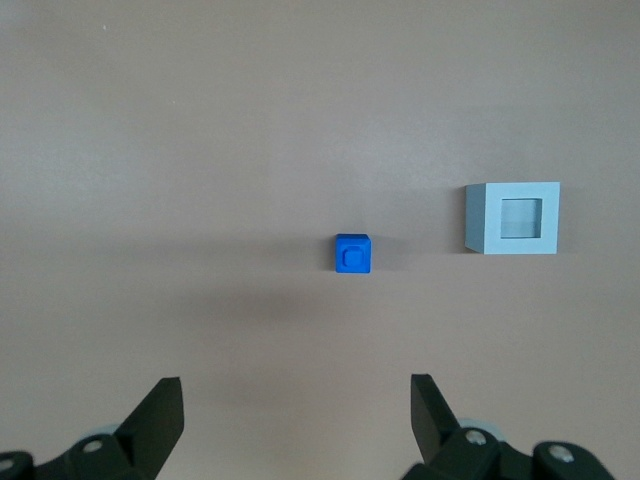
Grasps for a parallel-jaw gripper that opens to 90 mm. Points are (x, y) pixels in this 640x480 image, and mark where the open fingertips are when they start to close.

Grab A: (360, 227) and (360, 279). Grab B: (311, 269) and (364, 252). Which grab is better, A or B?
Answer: A

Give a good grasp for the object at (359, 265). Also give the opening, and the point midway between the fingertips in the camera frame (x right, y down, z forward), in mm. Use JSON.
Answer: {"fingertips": [[329, 254], [377, 254]], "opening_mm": 65, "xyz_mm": [40, 19, 524]}

